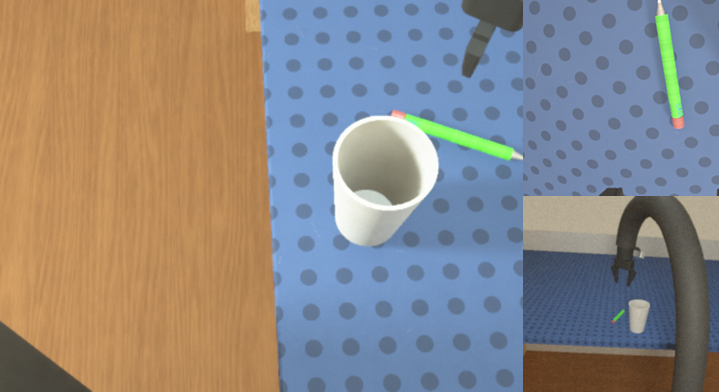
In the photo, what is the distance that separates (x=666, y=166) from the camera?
0.287m

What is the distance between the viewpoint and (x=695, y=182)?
28.7 cm

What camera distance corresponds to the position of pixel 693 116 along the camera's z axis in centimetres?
25.6

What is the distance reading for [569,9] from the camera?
9.80 inches

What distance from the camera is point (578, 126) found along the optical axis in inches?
11.71

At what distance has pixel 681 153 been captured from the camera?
0.906 feet

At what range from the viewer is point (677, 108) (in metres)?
0.246
